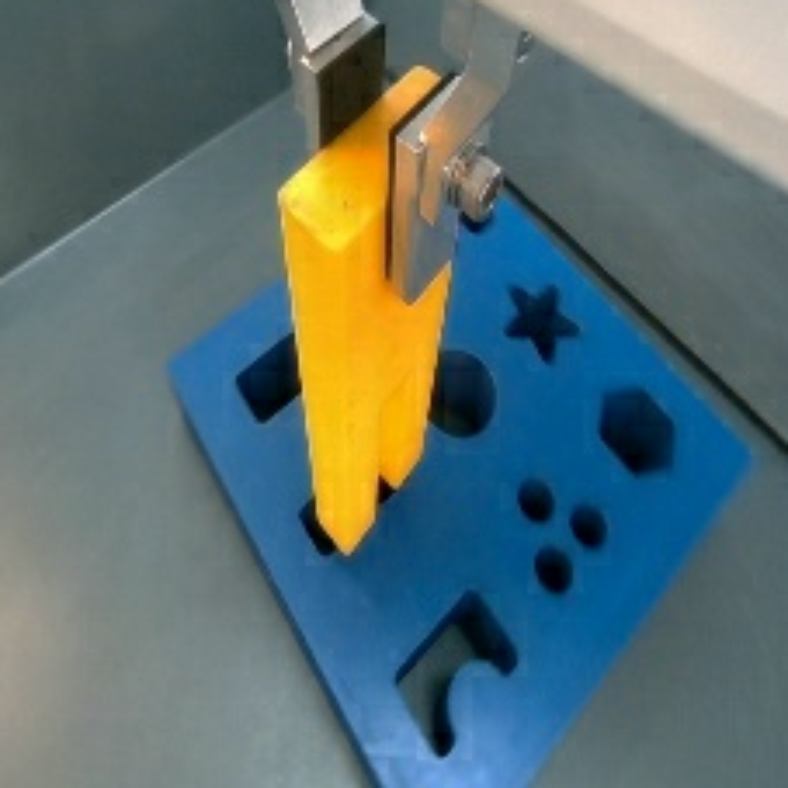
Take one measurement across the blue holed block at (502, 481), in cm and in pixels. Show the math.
Physical size ≈ 23.8 cm
Opposite edges: (282, 595), (689, 385)
Size in the image = sqrt((689 - 282)^2 + (595 - 385)^2) = 458 px
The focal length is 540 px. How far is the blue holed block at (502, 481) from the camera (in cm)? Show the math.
Depth = focal length * physical size / size in the image = 540 * 23.8 / 458 = 28.1 cm
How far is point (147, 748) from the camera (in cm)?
26.5
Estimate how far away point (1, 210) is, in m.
0.373
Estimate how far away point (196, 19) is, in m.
0.411
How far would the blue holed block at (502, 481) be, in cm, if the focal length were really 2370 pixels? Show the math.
Depth = focal length * physical size / size in the image = 2370 * 23.8 / 458 = 123.2 cm
